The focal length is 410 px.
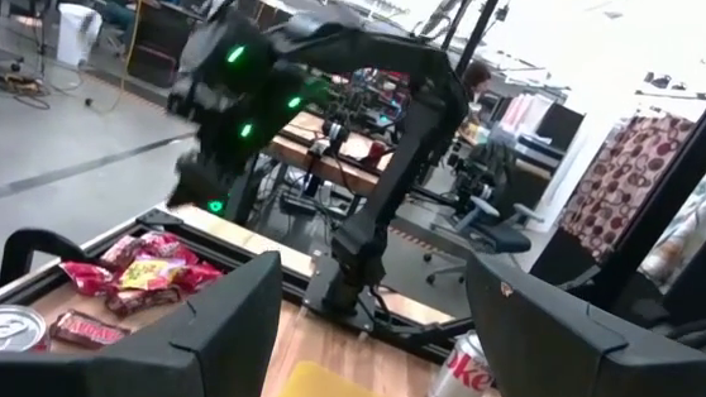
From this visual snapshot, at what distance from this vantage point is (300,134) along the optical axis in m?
1.88

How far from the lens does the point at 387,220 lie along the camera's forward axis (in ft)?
2.17

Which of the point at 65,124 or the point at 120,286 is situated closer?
the point at 120,286

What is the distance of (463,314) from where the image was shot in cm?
284.1

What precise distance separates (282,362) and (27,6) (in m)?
5.32

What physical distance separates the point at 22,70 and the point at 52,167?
1.90 meters

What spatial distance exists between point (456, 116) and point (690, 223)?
7.872ft

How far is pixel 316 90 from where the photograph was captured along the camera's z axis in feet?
1.44

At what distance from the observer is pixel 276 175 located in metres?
2.90

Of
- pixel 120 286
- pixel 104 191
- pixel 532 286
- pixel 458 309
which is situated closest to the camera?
pixel 532 286

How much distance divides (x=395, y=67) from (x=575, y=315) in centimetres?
46.9

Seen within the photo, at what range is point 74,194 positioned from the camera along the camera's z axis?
2344 mm

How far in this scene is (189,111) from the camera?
16.26 inches

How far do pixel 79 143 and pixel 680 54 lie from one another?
5345mm

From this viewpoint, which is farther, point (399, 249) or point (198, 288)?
point (399, 249)

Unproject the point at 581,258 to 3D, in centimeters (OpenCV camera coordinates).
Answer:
(185.2, 48.8, 335.6)

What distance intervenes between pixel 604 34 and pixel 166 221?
16.581 feet

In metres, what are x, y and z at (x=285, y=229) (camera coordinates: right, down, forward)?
(-0.468, 0.213, 2.812)

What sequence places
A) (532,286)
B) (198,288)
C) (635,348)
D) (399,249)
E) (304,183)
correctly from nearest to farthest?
(635,348)
(532,286)
(198,288)
(304,183)
(399,249)

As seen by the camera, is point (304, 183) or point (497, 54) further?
point (497, 54)

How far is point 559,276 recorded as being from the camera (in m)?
3.50

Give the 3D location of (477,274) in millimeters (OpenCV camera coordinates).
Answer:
(30, 18, 99)

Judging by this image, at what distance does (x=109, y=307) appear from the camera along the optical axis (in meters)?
0.52
